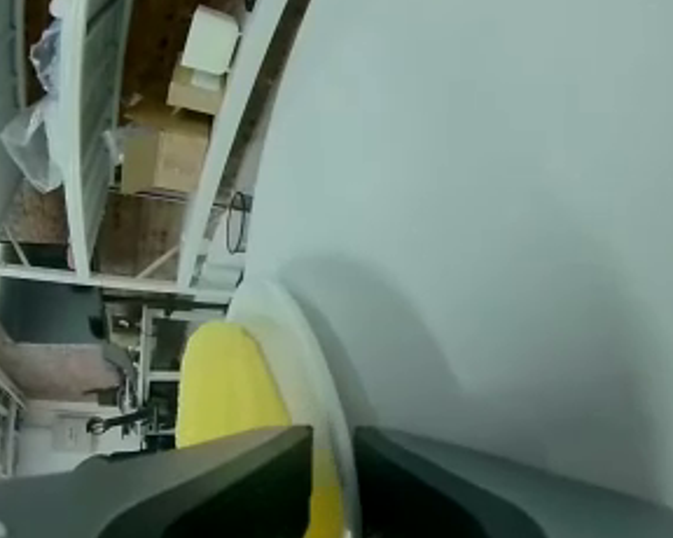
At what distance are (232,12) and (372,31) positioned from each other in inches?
53.29

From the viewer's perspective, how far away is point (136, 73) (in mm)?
1201

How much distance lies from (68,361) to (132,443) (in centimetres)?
162.9

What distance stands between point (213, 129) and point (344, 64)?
0.93 m

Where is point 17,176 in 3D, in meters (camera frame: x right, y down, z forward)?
(-1.428, -0.403, 1.241)

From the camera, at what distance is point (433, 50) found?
9.8cm

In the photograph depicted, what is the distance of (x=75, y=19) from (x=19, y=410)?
5335mm

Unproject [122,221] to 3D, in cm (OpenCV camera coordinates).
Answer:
(-122.0, -26.8, 183.6)

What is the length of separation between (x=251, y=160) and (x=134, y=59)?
2.287 feet

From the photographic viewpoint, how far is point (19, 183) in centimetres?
128.2

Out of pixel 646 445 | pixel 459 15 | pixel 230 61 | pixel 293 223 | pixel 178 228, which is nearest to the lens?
pixel 646 445

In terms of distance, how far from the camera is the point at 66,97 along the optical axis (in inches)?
26.65

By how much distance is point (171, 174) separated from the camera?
40.09 inches

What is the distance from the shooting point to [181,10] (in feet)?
3.46

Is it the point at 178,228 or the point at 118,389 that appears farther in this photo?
the point at 118,389

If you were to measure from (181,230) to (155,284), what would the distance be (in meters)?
0.70

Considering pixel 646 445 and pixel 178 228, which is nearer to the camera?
pixel 646 445

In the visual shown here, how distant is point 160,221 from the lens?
1912mm

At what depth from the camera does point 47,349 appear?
287.7 cm

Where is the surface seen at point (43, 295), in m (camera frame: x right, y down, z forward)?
(-1.606, 0.158, 1.621)

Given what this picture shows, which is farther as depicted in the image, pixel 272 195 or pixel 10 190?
pixel 10 190

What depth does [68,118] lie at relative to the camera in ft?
2.37

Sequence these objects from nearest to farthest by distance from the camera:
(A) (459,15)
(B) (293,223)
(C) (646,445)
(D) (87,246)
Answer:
(C) (646,445) < (A) (459,15) < (B) (293,223) < (D) (87,246)
